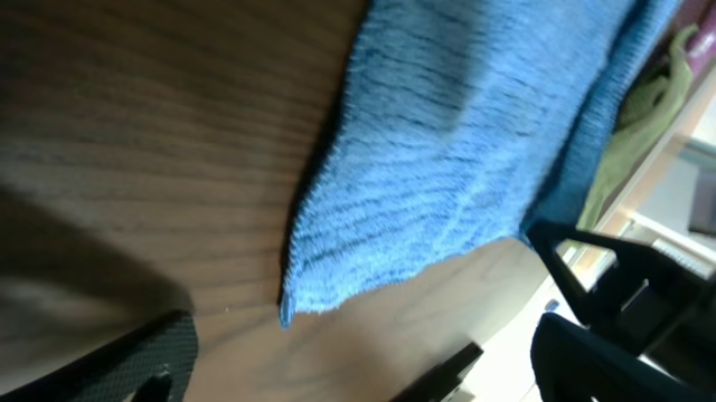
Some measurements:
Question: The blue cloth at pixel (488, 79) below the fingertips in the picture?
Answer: no

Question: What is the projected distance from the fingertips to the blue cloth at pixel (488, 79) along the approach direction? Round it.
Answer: 7 centimeters

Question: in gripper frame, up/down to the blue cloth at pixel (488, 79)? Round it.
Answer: up 5 centimeters

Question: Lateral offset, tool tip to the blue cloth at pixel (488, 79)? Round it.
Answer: right 5 centimeters

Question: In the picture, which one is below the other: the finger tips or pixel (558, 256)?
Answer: the finger tips

